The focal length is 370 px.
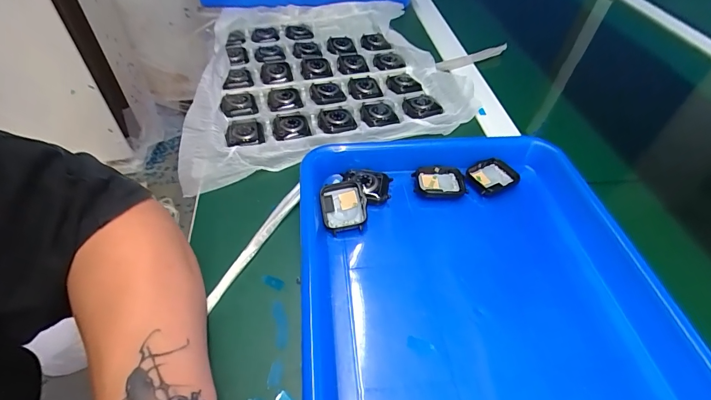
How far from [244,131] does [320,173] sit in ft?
0.352

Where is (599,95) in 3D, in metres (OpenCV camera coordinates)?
(0.857, -0.366, 1.295)

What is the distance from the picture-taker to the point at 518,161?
0.362 meters

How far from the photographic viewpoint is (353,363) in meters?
0.243

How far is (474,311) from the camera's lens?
0.889 feet

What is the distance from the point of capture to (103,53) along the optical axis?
3.979ft

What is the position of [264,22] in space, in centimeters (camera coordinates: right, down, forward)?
(-15.4, -29.9, 62.4)

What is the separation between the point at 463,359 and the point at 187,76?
1.561 meters

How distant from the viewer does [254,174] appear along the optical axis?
1.185 ft

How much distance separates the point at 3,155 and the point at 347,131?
0.267 meters

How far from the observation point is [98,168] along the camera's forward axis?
0.256m

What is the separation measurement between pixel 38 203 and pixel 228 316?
0.443 ft

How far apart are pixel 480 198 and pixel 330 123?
0.571ft

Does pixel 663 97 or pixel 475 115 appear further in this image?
pixel 663 97

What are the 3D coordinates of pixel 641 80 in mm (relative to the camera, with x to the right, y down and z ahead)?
(1022, -425, 1318)

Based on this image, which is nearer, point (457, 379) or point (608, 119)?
point (457, 379)

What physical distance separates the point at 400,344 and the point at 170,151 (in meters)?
1.463

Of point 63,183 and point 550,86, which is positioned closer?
point 63,183

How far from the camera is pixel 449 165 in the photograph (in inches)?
14.02

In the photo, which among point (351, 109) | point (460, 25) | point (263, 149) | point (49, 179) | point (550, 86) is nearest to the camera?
point (49, 179)

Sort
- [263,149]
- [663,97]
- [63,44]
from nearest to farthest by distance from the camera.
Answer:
[263,149] < [63,44] < [663,97]

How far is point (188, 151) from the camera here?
1.168 feet

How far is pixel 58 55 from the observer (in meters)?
1.074
